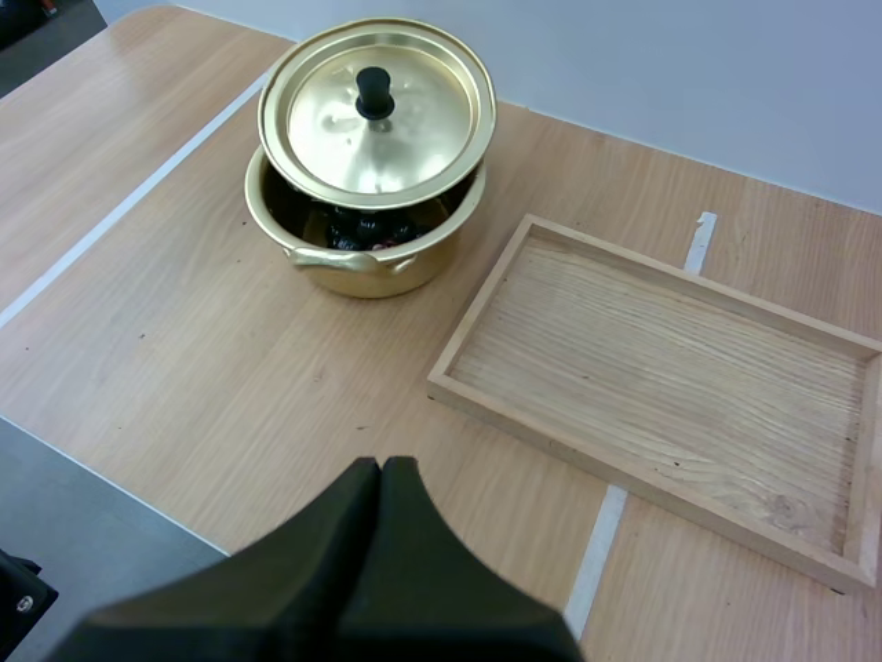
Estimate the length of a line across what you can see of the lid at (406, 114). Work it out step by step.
Actual size ≈ 16.1 cm
Edge pixels: (259, 114), (495, 114)
Size in pixels = 495 - 259 = 236 px
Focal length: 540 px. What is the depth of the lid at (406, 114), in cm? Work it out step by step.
Depth = focal length * actual size / size in pixels = 540 * 16.1 / 236 = 36.8 cm
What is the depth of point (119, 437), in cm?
34.6
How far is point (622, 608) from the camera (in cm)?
29.0
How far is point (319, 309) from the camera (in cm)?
39.6
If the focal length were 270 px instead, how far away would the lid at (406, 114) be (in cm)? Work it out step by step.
Depth = focal length * actual size / size in pixels = 270 * 16.1 / 236 = 18.4 cm
